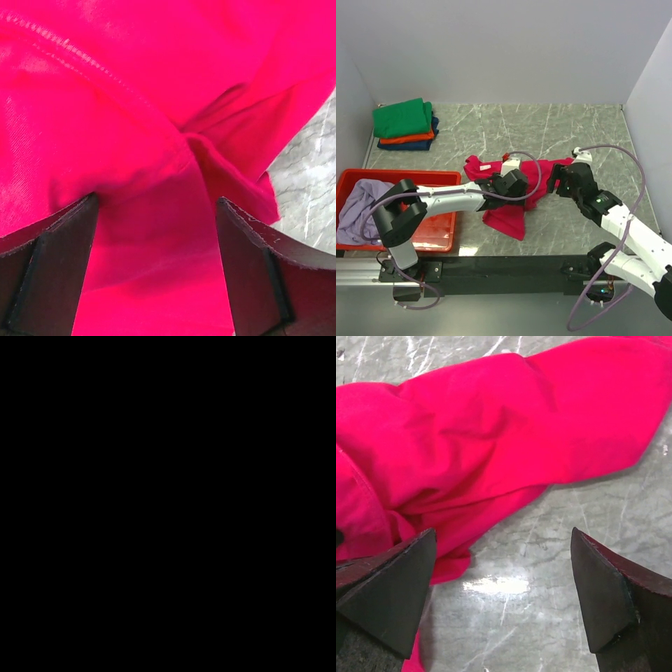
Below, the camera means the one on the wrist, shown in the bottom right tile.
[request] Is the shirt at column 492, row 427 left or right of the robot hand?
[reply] left
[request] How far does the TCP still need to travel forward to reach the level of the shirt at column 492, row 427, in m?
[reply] ~0.123 m
